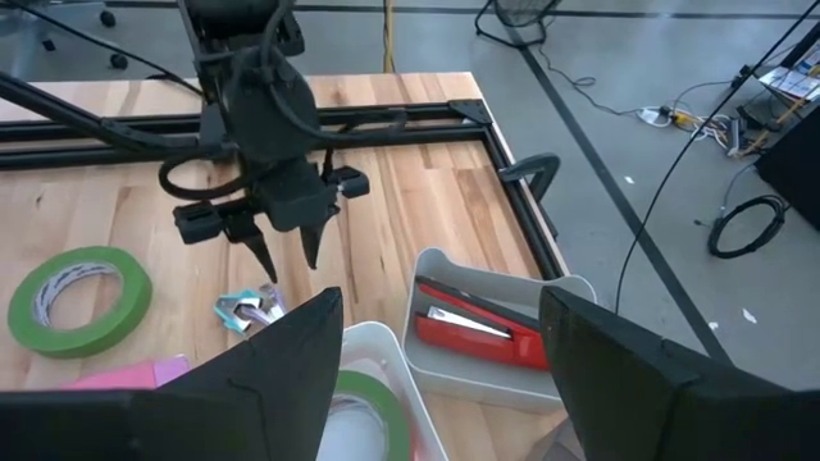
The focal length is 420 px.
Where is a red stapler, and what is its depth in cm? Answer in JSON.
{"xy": [468, 325], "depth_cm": 44.4}
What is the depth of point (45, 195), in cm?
52.2
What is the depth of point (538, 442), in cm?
39.7
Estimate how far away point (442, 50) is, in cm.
239.6
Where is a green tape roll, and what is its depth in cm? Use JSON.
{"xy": [74, 343], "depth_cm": 40.1}
